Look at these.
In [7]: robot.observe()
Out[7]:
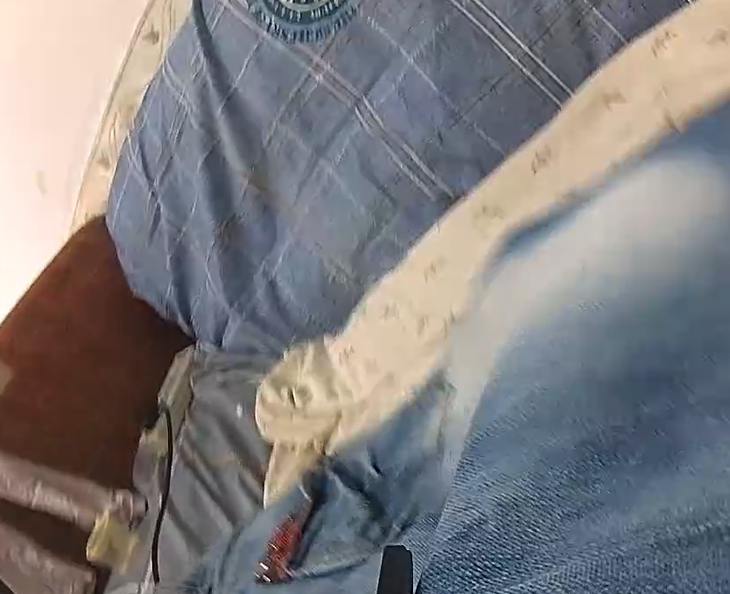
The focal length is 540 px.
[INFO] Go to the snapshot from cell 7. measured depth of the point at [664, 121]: 26.9 cm.
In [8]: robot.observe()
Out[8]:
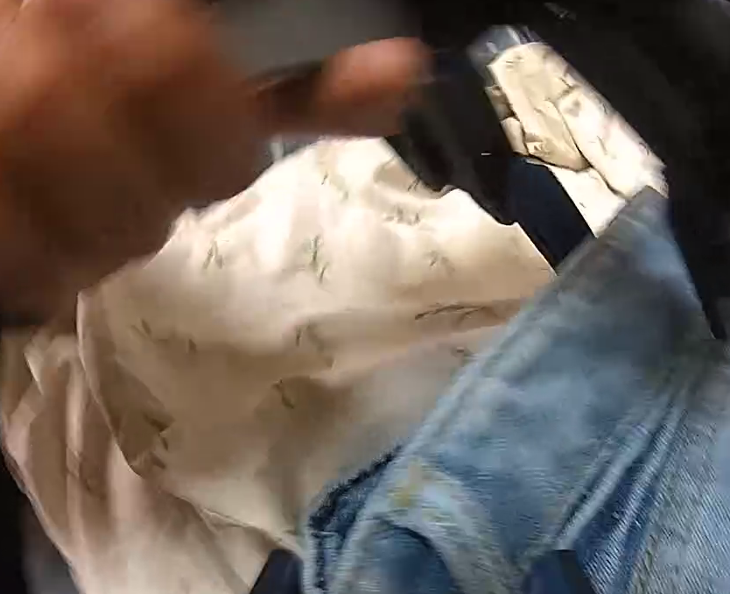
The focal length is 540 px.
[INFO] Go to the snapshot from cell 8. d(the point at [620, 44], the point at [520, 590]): 10.6 cm.
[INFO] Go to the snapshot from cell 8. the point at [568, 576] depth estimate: 8.4 cm.
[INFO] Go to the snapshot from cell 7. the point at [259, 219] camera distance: 59.8 cm.
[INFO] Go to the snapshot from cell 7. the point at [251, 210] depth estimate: 59.9 cm.
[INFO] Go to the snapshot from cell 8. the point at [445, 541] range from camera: 9.5 cm.
